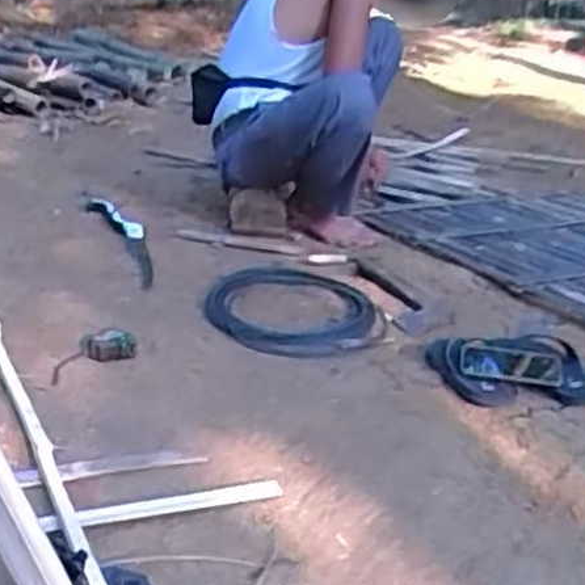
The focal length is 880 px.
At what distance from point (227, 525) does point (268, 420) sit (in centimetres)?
28.1

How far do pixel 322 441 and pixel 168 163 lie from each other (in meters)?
1.694

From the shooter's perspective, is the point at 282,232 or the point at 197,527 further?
the point at 282,232

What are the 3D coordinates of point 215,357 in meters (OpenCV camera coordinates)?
(-0.141, 0.119, 1.614)

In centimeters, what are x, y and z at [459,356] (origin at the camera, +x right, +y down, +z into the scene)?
(28.4, 11.3, 157.1)

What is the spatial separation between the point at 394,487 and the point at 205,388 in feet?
1.382

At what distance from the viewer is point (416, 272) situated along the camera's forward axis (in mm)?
2118

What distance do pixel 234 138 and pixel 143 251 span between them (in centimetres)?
36.3

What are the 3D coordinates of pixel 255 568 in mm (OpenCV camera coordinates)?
(-44, 338, 1051)

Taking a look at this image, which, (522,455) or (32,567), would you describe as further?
(522,455)

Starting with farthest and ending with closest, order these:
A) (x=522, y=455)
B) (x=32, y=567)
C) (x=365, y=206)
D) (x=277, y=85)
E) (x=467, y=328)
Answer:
(x=365, y=206) → (x=277, y=85) → (x=467, y=328) → (x=522, y=455) → (x=32, y=567)

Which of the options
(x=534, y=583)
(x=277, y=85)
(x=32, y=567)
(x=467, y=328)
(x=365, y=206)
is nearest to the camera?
(x=32, y=567)

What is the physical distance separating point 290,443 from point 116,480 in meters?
0.273

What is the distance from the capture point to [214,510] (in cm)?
115.5

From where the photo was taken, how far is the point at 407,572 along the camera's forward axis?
1.055 m

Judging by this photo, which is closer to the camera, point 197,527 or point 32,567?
point 32,567

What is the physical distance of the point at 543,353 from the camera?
157.5 centimetres

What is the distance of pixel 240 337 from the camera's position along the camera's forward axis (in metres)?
1.687

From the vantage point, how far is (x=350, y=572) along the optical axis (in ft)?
3.432

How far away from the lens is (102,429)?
1.375m

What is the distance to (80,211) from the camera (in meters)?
2.284

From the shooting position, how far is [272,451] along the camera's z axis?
4.271 ft

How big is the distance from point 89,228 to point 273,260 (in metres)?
0.481
